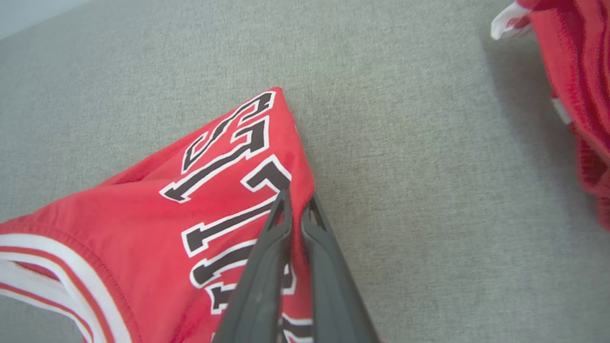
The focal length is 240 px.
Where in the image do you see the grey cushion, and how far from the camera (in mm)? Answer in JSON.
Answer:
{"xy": [405, 167], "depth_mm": 144}

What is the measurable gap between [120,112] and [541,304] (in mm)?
323

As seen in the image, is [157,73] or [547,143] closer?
[547,143]

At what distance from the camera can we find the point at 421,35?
0.16 m

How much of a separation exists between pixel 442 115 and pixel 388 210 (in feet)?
0.23

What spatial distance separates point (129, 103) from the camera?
194mm

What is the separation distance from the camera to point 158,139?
0.588ft

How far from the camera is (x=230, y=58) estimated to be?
18.6cm

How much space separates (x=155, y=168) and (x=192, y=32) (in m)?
0.13

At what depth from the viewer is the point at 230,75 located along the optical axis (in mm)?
181

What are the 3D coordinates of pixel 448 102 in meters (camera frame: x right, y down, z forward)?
(0.094, -0.045, 0.149)

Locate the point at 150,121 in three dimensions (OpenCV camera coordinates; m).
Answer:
(-0.123, -0.040, 0.185)

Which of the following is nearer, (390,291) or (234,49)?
(390,291)

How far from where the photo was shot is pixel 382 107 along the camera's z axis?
6.07 inches

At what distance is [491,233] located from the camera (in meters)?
0.13

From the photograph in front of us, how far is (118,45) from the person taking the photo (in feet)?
0.72

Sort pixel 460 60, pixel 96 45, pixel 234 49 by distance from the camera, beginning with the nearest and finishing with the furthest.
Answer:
pixel 460 60, pixel 234 49, pixel 96 45

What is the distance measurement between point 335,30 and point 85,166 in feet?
0.76
